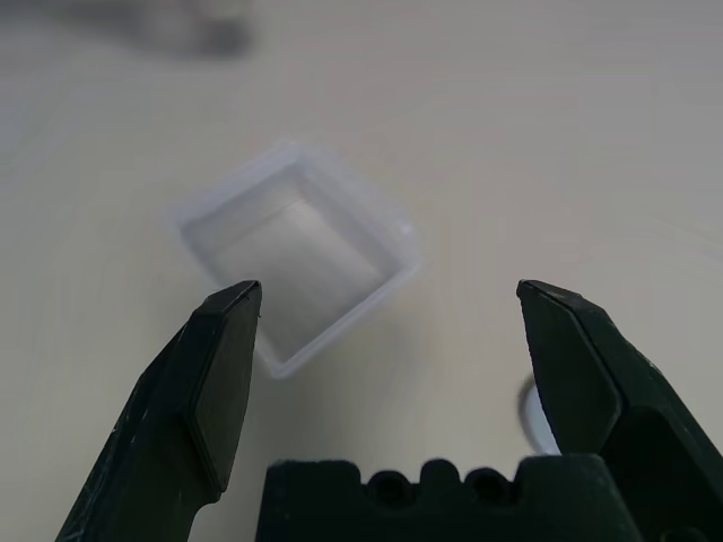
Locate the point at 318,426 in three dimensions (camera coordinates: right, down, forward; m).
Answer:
(-0.017, 0.077, 0.219)

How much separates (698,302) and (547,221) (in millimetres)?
97

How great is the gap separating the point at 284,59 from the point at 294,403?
0.978 feet

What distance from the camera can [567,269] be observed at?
271 mm

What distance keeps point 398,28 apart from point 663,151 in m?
0.252

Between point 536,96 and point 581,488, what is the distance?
376 millimetres

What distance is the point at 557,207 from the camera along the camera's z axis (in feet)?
0.983

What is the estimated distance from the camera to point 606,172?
0.321 meters

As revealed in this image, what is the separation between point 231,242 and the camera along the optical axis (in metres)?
0.277

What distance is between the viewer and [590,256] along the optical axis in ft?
0.908

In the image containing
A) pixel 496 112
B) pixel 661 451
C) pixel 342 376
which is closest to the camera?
pixel 661 451

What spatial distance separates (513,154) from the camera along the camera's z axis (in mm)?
328

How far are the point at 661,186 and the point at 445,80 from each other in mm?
185

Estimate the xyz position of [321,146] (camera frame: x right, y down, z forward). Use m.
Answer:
(-0.023, -0.091, 0.328)

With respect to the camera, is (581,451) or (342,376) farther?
(342,376)

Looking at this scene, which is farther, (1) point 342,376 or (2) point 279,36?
(2) point 279,36

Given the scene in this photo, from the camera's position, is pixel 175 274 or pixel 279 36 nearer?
pixel 175 274

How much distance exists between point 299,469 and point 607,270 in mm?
266

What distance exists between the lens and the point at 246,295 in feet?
0.377

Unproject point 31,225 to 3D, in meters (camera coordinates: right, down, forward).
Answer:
(-0.203, -0.028, 0.280)

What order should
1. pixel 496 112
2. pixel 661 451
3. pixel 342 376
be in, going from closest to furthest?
1. pixel 661 451
2. pixel 342 376
3. pixel 496 112

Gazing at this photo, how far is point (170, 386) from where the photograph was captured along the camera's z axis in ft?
0.263

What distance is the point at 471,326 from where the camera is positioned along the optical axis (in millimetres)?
250
